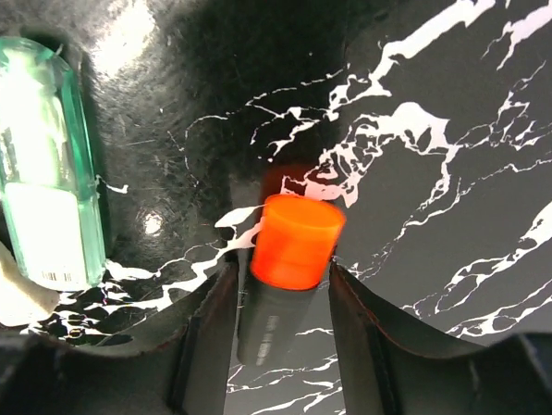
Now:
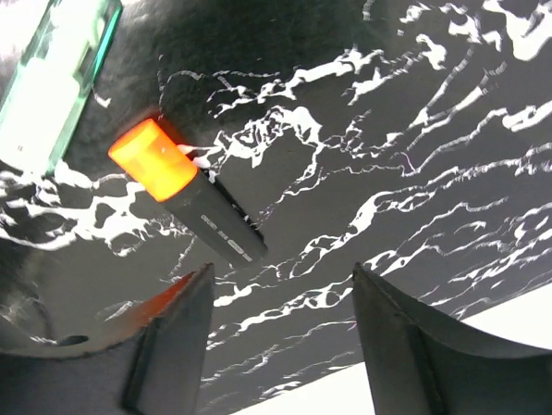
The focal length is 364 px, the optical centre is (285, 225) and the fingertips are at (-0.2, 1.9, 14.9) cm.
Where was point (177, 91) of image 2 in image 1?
[205, 145]
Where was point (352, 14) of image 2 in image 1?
out of view
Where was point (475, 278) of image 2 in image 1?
out of view
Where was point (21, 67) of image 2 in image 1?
[5, 197]
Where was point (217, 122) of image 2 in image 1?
[276, 167]
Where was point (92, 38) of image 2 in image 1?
[52, 130]
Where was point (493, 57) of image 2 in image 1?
out of view
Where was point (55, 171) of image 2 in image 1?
[110, 272]
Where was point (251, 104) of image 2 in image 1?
[318, 126]
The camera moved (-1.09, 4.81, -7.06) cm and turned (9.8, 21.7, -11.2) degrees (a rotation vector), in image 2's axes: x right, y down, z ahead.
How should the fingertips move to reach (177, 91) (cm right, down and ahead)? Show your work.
Same point in image 1: (205, 145)
Lens distortion: small
Without the rotation = (205, 145) rotated by (-9.8, -21.7, 11.2) degrees = (59, 170)
Shift in x = 59 − 177 = -118 px
Pixels from centre = 59 − 285 = -226 px
Depth = (focal length × move right − pixels from centre × move ahead) ÷ shift = (364 × (-1.09) − (-226) × (-7.06)) ÷ (-118) = (-396.76 − 1595.56) ÷ (-118) = -1992.32 ÷ (-118) = 16.9 cm
Right of the camera = (x − centre x) × depth ÷ focal length = (177 − 285) × 16.9 ÷ 364 = -5.0 cm
Down from the camera = (y − centre y) × depth ÷ focal length = (91 − 225) × 16.9 ÷ 364 = -6.2 cm
Offset = (right, down, depth) − fingertips = (-5.0, -6.2, 16.9) − (-0.2, 1.9, 14.9) = (-4.8, -8.1, 2.0) cm
Is that point where the fingertips would close? no
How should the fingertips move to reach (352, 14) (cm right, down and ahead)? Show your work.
Same point in image 1: out of view, so can't triangulate
Depth ≈ 16.8 cm
Right of the camera ≈ 3.1 cm
Down from the camera ≈ -9.9 cm
Offset = (right, down, depth) − fingertips = (3.1, -9.9, 16.8) − (-0.2, 1.9, 14.9) = (3.3, -11.8, 1.9) cm
Is that point where the fingertips would close? no
